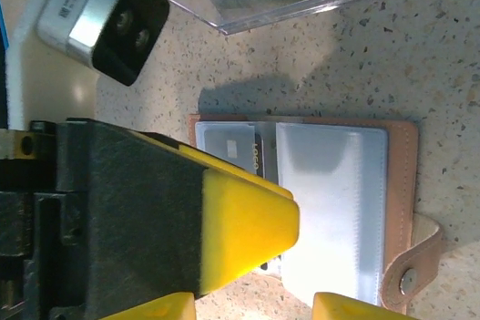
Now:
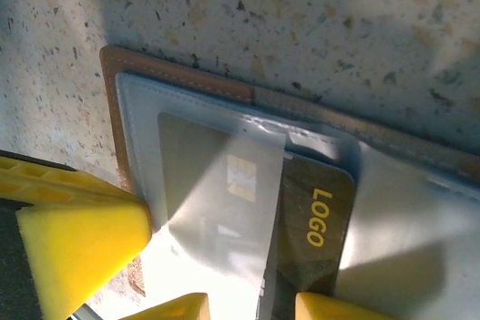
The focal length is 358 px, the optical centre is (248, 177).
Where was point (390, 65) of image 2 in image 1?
[270, 86]
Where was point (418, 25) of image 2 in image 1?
[273, 73]
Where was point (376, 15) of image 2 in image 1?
[264, 72]
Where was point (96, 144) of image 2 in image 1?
hidden
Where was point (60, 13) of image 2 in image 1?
[165, 97]
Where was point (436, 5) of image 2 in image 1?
[275, 67]
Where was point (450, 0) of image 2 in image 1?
[278, 65]
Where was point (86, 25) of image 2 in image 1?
[177, 100]
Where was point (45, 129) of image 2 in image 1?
hidden
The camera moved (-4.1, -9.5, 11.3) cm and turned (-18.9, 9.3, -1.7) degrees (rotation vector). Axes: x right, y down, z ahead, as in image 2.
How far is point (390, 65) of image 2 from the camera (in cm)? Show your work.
Match in image 1: (270, 86)
Lens distortion: small
Without the rotation = (270, 86) rotated by (18.9, -9.3, 1.7) degrees = (215, -58)
Parallax in x = 215 - 390 = -175 px
Pixels from centre = 215 - 248 = -33 px
Depth = (focal length × move right - pixels from centre × move ahead) / parallax = (358 × (-4.1) - (-33) × 11.3) / (-175) = (-1467.8 - (-372.9)) / (-175) = -1094.9 / (-175) = 6.3 cm
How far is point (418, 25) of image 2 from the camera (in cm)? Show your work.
Match in image 1: (273, 73)
Lens distortion: small
Without the rotation = (273, 73) rotated by (18.9, -9.3, 1.7) degrees = (219, -75)
Parallax in x = 219 - 418 = -199 px
Pixels from centre = 219 - 248 = -29 px
Depth = (focal length × move right - pixels from centre × move ahead) / parallax = (358 × (-4.1) - (-29) × 11.3) / (-199) = (-1467.8 - (-327.7)) / (-199) = -1140.1 / (-199) = 5.7 cm
